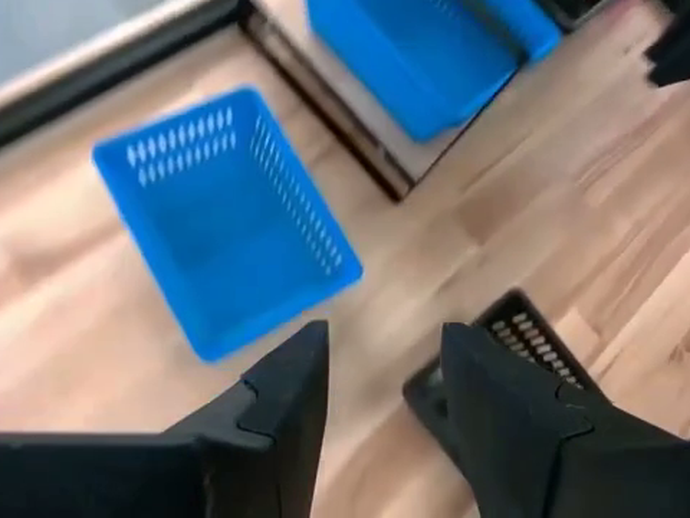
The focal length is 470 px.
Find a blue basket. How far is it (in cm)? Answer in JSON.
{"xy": [243, 245], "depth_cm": 34.5}
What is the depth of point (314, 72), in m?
0.355
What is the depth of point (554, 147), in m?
0.434
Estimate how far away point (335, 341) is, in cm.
34.5
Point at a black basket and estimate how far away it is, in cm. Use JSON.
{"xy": [512, 321], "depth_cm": 34.2}
